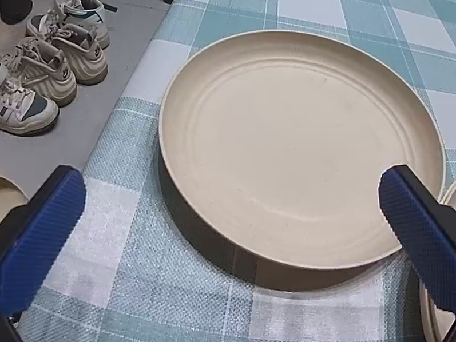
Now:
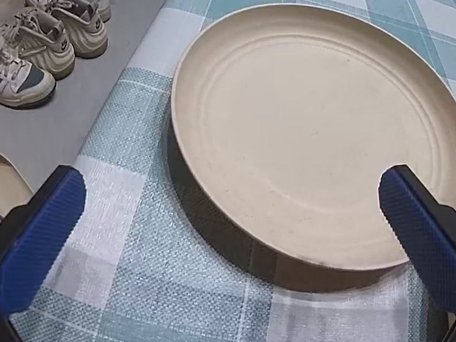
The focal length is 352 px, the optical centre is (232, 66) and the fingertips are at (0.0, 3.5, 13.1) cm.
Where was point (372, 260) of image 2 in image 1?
[347, 261]
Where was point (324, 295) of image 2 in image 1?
[301, 293]
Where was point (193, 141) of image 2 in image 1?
[180, 162]
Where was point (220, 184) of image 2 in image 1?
[205, 198]
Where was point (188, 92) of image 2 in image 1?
[175, 118]
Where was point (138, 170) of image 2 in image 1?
[133, 187]
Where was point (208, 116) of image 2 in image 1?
[194, 138]
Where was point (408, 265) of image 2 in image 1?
[383, 265]
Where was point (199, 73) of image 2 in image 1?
[185, 99]
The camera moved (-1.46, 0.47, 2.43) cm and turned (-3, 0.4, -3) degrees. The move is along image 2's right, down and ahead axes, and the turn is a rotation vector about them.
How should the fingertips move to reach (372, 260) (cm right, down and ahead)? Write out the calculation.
In image 1: (347, 261)
Lens distortion: too large to triangulate
Depth by eye: about 14.9 cm
Right of the camera: about 7.1 cm
Down from the camera: about 9.9 cm
Offset = (right, down, depth) - fingertips = (7.1, 9.9, 14.9) - (0.0, 3.5, 13.1) = (7.1, 6.4, 1.8) cm
Is that point where the fingertips would close? no
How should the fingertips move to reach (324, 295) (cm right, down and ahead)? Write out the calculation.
In image 1: (301, 293)
Lens distortion: too large to triangulate
Depth by eye: about 14.2 cm
Right of the camera: about 4.5 cm
Down from the camera: about 11.3 cm
Offset = (right, down, depth) - fingertips = (4.5, 11.3, 14.2) - (0.0, 3.5, 13.1) = (4.5, 7.8, 1.1) cm
Is that point where the fingertips would close? no
